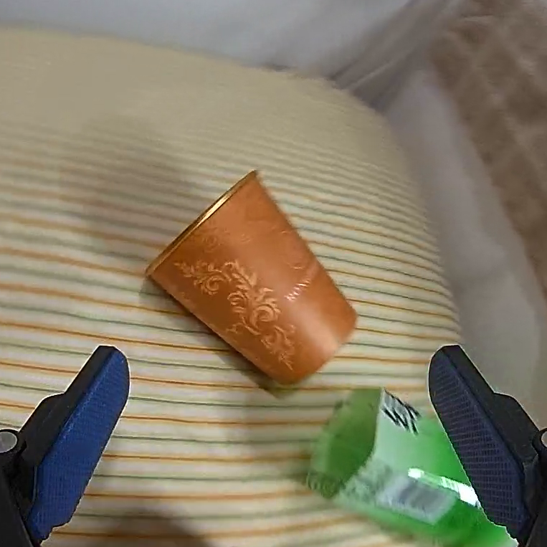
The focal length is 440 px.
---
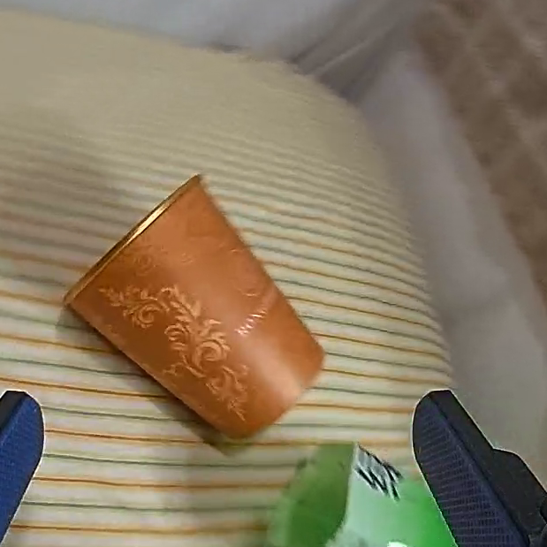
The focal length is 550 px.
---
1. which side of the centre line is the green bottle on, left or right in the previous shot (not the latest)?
Right.
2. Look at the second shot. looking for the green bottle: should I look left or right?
Right.
